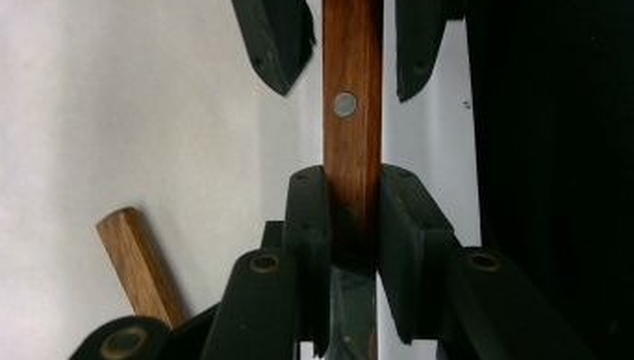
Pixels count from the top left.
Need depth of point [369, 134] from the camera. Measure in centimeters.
Around 8.3 centimeters.
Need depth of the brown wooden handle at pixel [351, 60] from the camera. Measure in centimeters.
Around 8.2 centimeters.
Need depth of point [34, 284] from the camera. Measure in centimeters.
Around 17.1 centimeters.
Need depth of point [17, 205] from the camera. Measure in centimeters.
Around 17.3 centimeters.
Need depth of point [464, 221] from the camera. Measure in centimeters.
Around 14.9 centimeters.
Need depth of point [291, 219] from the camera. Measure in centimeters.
Around 7.3 centimeters.
